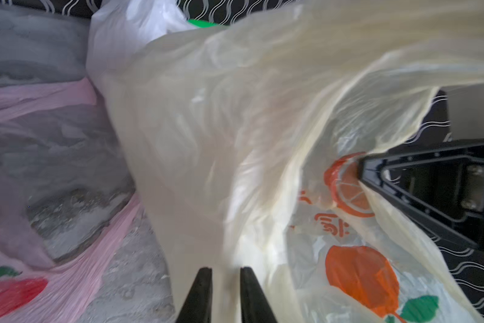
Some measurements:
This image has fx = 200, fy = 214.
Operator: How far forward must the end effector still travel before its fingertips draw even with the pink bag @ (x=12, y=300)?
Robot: Something like 6.8 centimeters.
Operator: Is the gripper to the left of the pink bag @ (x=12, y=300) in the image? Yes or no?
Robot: No
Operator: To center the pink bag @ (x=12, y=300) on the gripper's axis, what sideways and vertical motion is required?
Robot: It's 22.5 centimeters left and 12.7 centimeters down in the gripper's frame.
